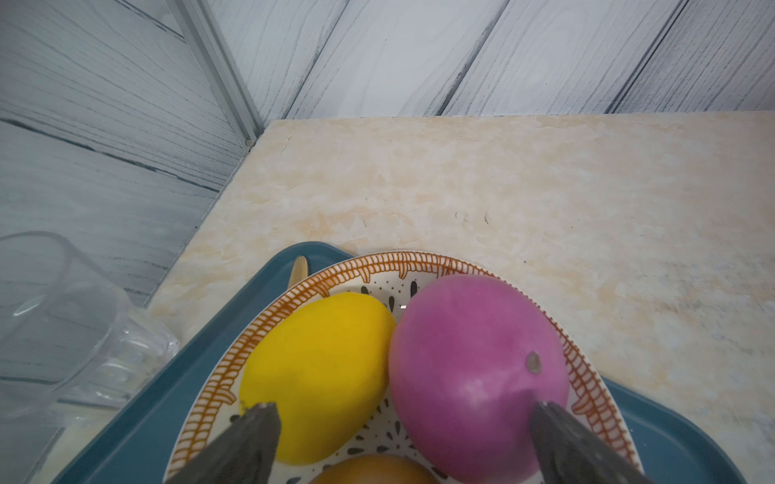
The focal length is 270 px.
[request] How far is it, along the gripper's heading, from the fingertips to the plate at (335, 276)?
(A) 0.149 m
(B) 0.087 m
(C) 0.051 m
(D) 0.255 m
[reply] B
[request] Please check if the fingers are aligned to the plate at (335, 276) within 0.016 m.
(A) Yes
(B) No
[reply] B
